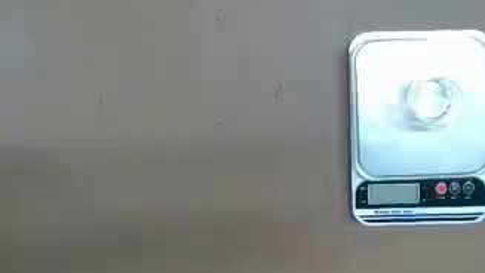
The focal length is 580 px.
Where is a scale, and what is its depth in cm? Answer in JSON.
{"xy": [421, 113], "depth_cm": 58.4}
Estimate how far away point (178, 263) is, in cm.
63.6
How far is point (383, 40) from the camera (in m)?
0.58
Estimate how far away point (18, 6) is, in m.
0.61
